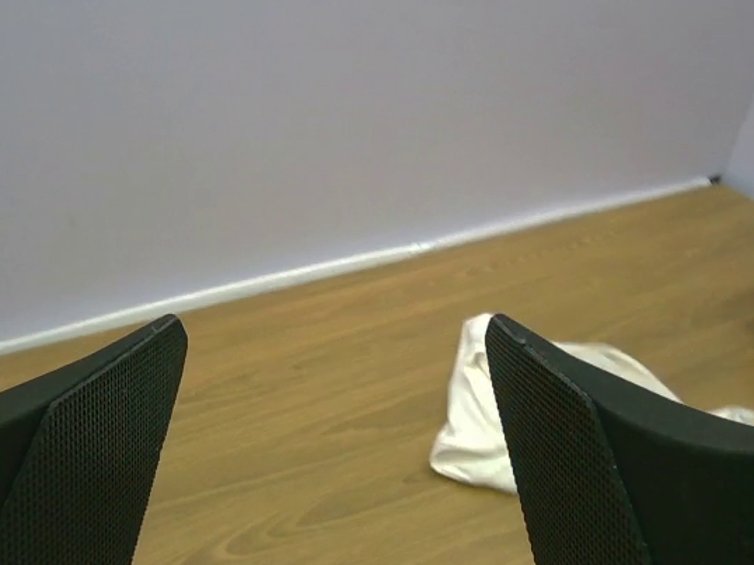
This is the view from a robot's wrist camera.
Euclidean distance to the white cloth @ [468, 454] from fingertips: 382 mm
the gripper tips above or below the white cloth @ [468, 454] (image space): above
